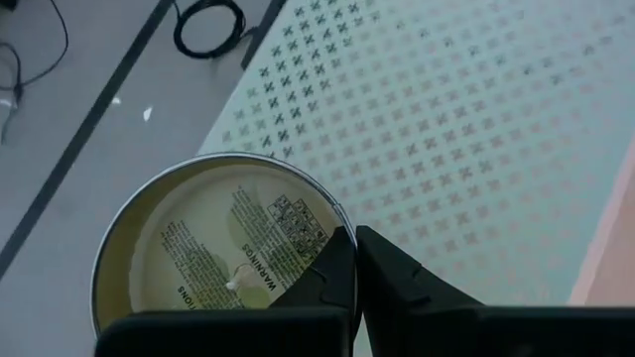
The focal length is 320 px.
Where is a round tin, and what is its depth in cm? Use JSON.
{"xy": [219, 232], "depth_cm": 11.4}
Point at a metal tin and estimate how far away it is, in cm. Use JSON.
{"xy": [157, 194], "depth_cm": 11.2}
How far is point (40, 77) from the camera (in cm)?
140.9
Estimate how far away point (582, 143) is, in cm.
16.5
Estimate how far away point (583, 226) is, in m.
0.157
